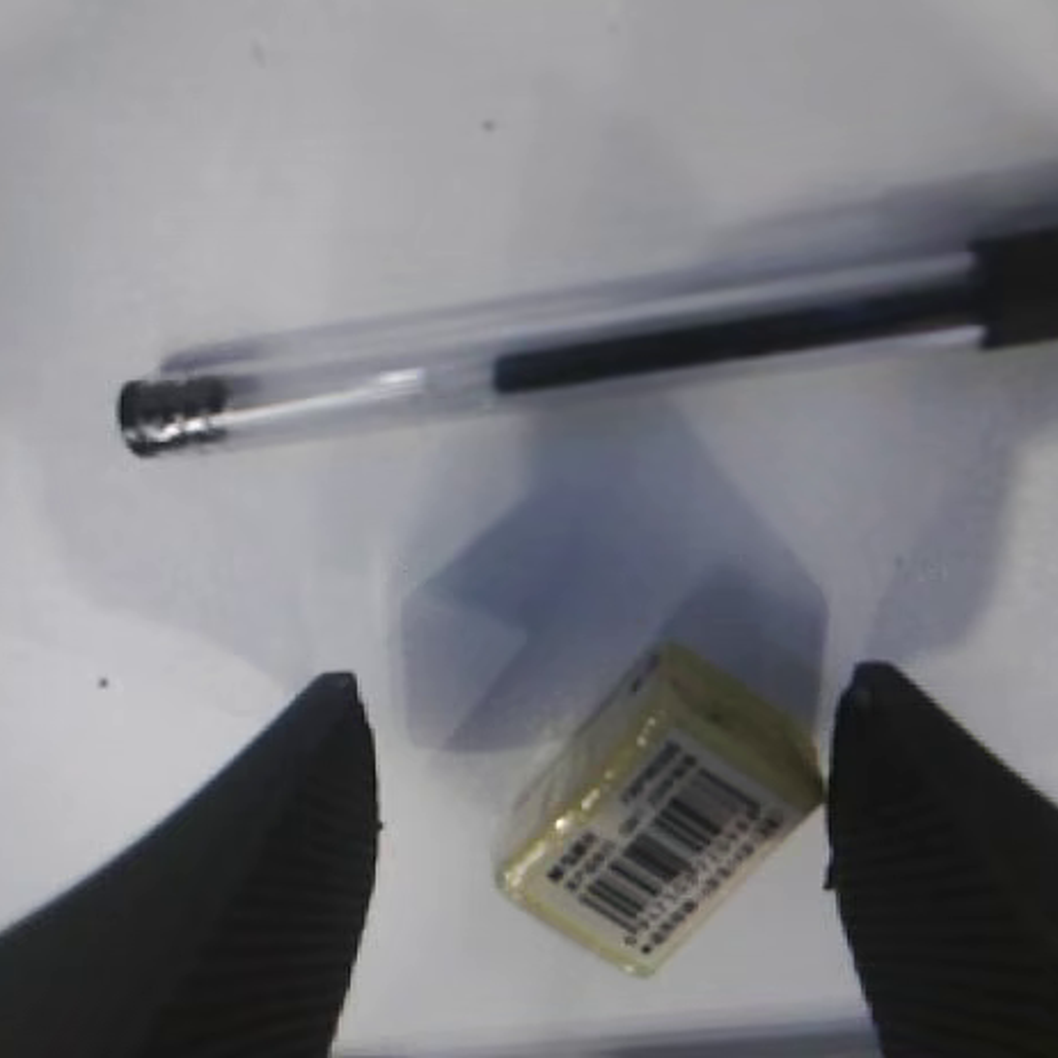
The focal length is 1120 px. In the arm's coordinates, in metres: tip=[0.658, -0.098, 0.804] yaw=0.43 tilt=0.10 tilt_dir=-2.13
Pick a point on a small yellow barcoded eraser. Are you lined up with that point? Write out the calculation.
Small yellow barcoded eraser: pixel (662, 839)
Where the gripper would land: (593, 699)
Gap right in the picture ≈ 0.008 m
Gap up in the picture ≈ -0.012 m
Picture right, in the arm's axes = (cos(yaw), sin(yaw)) = (cos(0.43), sin(0.43)) = (0.909, 0.417)
Picture up, in the arm's axes = (-sin(yaw), cos(yaw)) = (-0.417, 0.909)
Move = gap right * picture right + gap up * picture up = 0.008 * (0.909, 0.417) + (-0.012) * (-0.417, 0.909) = (0.012, -0.008) m
Target = tip + move = (0.658, -0.098) + (0.012, -0.008) = (0.670, -0.106) m
Distance to move = sqrt(0.012^2 + (-0.008)^2) = 0.014 m
Lined up (within 0.02 m)? 0.014 < 0.02, so yes
